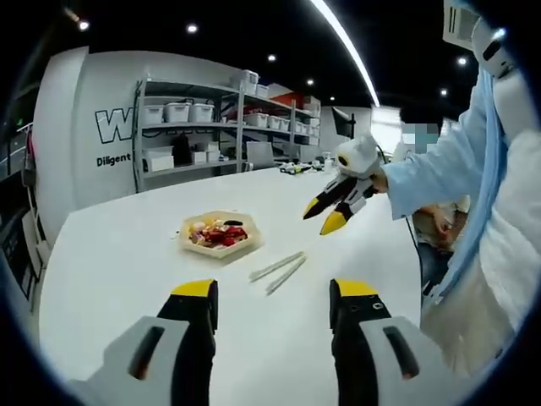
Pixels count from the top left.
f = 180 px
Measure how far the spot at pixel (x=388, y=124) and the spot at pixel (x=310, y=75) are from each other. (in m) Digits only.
2.70
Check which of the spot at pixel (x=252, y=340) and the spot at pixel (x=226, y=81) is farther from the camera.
spot at pixel (x=226, y=81)
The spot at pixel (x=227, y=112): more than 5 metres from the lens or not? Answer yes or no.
No
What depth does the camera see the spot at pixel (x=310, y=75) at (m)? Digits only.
3.65
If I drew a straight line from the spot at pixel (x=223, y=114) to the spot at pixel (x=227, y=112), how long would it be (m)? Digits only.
0.10
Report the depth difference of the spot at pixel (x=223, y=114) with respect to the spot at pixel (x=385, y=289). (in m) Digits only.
2.61
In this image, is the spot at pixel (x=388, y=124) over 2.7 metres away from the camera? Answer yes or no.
Yes
